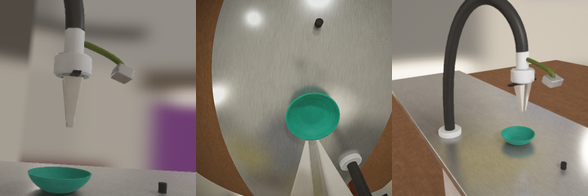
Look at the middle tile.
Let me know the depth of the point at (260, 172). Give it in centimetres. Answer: approximately 36.6cm
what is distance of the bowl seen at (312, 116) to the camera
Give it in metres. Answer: approximately 0.258m
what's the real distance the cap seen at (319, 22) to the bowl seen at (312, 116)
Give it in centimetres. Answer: approximately 21.9cm
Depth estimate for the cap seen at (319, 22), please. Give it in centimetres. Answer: approximately 17.5cm
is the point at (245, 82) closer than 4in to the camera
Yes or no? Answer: no
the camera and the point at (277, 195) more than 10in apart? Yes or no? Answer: yes
